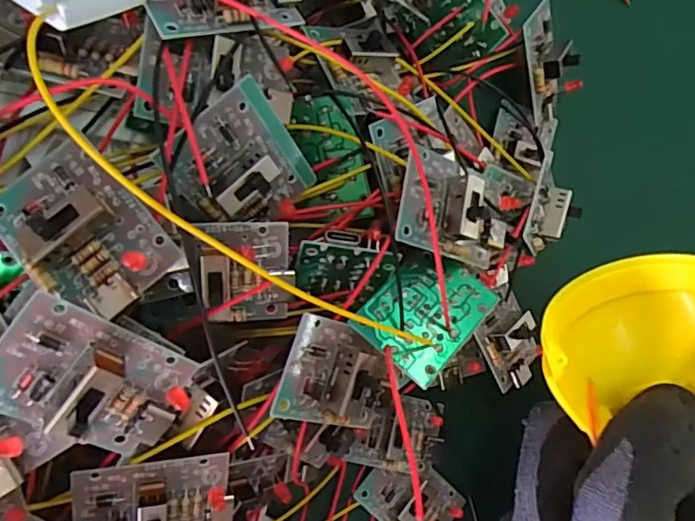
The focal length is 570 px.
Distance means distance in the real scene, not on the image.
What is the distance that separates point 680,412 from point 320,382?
0.09 m

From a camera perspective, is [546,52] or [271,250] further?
[546,52]

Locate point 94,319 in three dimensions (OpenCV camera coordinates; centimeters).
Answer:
(-4.7, 1.1, 10.6)

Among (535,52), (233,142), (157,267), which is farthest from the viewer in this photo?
(535,52)

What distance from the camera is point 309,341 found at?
13.8 cm

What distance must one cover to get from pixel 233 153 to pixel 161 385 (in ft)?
0.18

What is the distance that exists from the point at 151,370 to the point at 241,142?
56mm

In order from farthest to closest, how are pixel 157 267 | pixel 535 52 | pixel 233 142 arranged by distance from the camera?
pixel 535 52
pixel 233 142
pixel 157 267

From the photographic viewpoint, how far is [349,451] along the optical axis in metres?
0.20

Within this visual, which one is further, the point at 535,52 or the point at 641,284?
the point at 535,52

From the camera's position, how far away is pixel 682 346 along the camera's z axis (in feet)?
0.52

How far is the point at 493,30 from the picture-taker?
17.7cm

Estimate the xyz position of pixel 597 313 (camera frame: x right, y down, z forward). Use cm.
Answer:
(6.6, 1.4, 15.1)

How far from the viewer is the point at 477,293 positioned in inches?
6.11

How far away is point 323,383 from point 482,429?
0.09 m

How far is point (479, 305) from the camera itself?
0.502ft

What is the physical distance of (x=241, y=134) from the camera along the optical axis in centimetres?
13.4

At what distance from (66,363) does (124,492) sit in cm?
4.2

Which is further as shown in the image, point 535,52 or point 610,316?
point 535,52

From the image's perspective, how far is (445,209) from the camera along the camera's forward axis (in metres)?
0.15

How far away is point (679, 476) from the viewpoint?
0.428ft

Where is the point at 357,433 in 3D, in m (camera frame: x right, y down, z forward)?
(0.003, 0.059, 0.196)

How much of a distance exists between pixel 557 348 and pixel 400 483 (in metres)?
0.09
